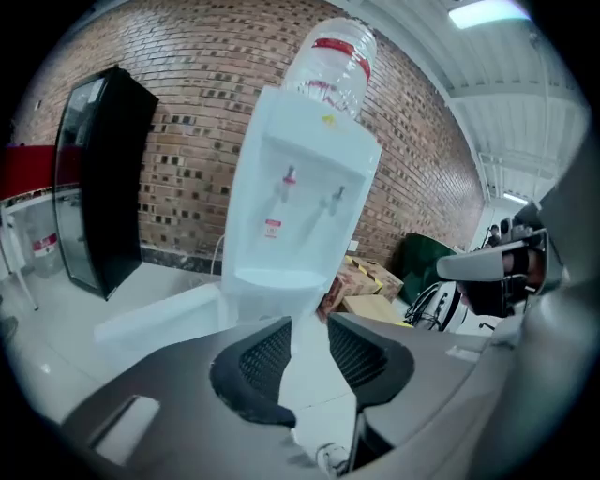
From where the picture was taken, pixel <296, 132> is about 8 inches away.
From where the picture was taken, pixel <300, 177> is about 10 inches away.
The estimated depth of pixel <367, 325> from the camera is 3 inches.
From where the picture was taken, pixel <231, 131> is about 23 inches away.
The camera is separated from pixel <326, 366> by 20 inches.
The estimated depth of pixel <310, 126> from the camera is 8 inches.
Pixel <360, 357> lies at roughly 3 inches from the camera.
